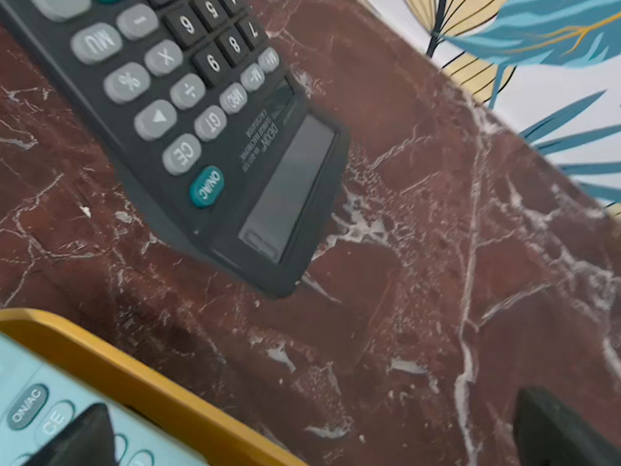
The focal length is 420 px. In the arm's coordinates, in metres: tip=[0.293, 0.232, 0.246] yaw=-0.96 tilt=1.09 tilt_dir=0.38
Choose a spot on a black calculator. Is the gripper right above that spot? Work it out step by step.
Black calculator: at (147, 41)
Where the gripper would land: (186, 442)
Error right in the image: about -0.059 m
Error up in the image: about 0.108 m
Image right, in the arm's axes = (cos(yaw), sin(yaw)) = (cos(-0.96), sin(-0.96)) = (0.574, -0.819)
Image up, in the arm's axes = (-sin(yaw), cos(yaw)) = (0.819, 0.574)
Move = error right * image right + error up * image up = -0.059 * (0.574, -0.819) + 0.108 * (0.819, 0.574) = (0.055, 0.110) m
Goal = tip + move = (0.293, 0.232) + (0.055, 0.110) = (0.348, 0.342) m
Distance to move = sqrt(0.055^2 + 0.110^2) = 0.123 m
Lined up (within 0.02 m)? 0.123 >= 0.02, so no
